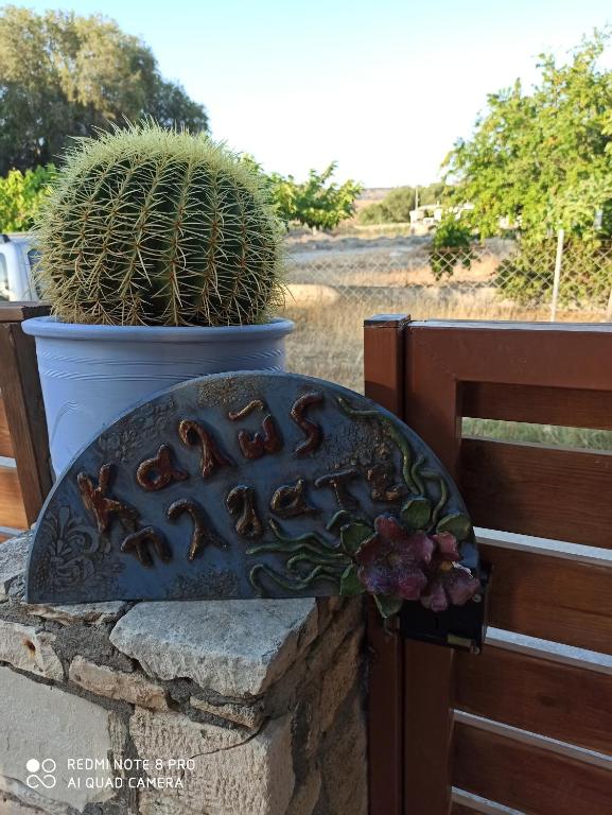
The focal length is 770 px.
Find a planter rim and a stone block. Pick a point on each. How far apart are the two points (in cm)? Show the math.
Planter rim: at (153, 331), depth ≈ 75.2 cm
Stone block: at (219, 640), depth ≈ 68.9 cm
Offset in the image plane ≈ 29.2 cm
Depth offset = 75.2 - 68.9 = 6.3 cm
Distance = √(offset in the image plane² + depth offset²) = √(29.2² + 6.3²) = 29.9 cm
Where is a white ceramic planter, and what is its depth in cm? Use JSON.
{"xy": [134, 368], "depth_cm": 77.3}
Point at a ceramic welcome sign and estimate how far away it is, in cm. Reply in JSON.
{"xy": [256, 502], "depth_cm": 73.6}
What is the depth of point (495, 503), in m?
0.80
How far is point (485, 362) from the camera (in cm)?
75.1
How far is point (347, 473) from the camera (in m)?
0.73
